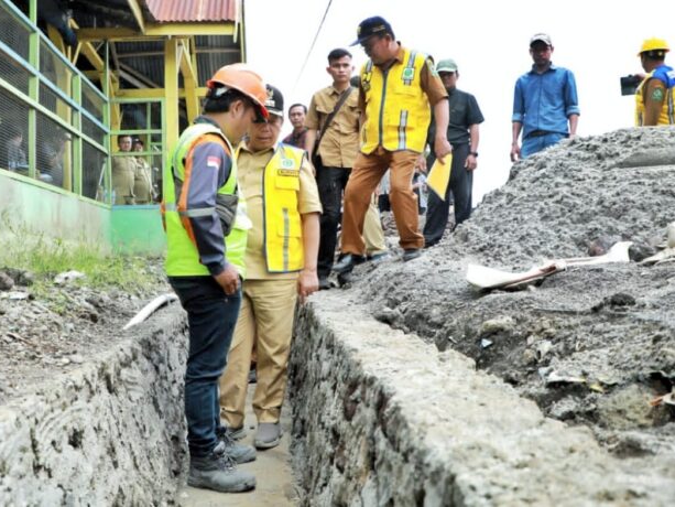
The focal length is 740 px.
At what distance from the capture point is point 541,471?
1.40 metres

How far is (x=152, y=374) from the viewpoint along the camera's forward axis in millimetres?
3930

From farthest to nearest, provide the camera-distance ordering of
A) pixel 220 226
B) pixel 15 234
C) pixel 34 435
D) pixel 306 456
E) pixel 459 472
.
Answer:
pixel 15 234 > pixel 306 456 > pixel 220 226 > pixel 34 435 > pixel 459 472

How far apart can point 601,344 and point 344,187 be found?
12.9 ft

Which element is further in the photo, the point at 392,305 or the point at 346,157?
the point at 346,157

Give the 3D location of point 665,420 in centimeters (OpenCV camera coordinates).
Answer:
(82, 42, 187)

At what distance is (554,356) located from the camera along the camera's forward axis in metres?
2.47

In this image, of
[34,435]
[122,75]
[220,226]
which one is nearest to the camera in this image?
[34,435]

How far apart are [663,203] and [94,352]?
13.0 ft

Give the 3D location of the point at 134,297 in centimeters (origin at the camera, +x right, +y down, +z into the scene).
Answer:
(-154, 33, 556)

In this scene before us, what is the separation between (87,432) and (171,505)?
0.86 m

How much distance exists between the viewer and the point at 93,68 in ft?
40.1

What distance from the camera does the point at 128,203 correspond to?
1050 cm

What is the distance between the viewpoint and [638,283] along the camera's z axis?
320 cm

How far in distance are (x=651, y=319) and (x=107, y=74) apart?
32.1 feet

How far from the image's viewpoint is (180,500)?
11.4 feet

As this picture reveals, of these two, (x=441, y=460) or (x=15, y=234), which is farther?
(x=15, y=234)

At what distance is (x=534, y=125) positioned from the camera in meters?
7.04

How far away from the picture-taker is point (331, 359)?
3385 mm

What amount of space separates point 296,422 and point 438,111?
2.35 metres

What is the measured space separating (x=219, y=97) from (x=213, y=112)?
8 centimetres

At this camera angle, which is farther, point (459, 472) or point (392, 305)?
point (392, 305)

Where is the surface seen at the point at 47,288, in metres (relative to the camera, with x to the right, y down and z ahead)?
(-1.74, 0.21, 4.39)
